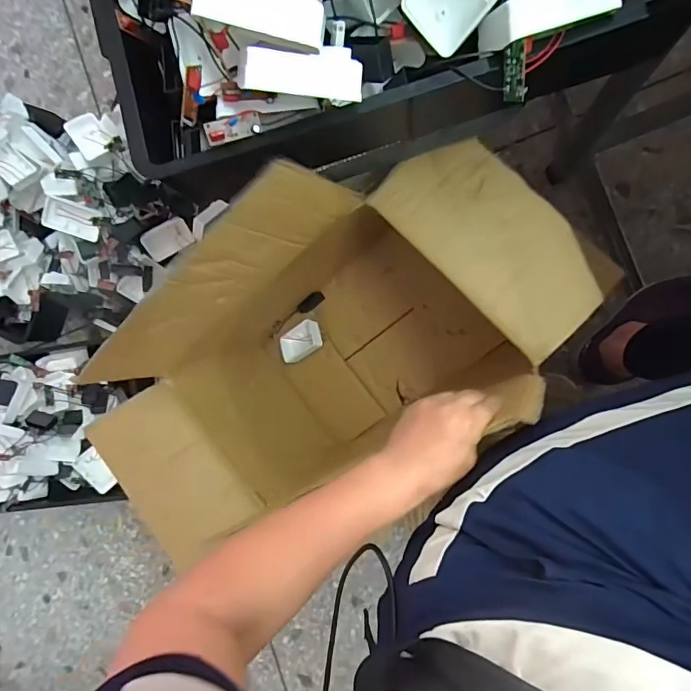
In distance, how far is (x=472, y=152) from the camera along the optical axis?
0.496m

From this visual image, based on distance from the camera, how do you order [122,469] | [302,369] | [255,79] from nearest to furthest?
1. [255,79]
2. [122,469]
3. [302,369]

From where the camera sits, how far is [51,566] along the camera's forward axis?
109.2 centimetres

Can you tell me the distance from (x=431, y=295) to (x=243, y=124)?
47.3cm

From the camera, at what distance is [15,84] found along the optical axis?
1.114 m

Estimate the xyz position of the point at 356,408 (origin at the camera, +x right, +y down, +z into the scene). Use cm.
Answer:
(2.3, 12.4, 88.6)

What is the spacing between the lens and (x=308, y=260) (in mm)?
834

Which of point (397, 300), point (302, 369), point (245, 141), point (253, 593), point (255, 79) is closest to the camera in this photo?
point (253, 593)

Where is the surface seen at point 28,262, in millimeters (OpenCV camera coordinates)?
(-680, -178, 961)

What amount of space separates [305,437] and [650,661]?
2.243 ft

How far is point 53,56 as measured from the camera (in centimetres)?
111.7

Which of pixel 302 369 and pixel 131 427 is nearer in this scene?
pixel 131 427

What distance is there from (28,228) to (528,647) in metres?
1.165

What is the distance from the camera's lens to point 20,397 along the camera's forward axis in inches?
35.16

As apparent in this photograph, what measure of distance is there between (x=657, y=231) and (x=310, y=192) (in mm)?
768

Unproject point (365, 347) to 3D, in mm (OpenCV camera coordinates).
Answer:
(39, 3, 863)

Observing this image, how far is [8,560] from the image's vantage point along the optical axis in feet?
3.646

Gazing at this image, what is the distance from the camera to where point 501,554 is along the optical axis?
1.025ft

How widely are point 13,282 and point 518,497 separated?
41.71 inches

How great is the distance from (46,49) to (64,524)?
1169mm

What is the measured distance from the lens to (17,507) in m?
1.010

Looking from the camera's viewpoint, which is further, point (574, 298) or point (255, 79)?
point (574, 298)

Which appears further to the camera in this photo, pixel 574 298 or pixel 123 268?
pixel 123 268
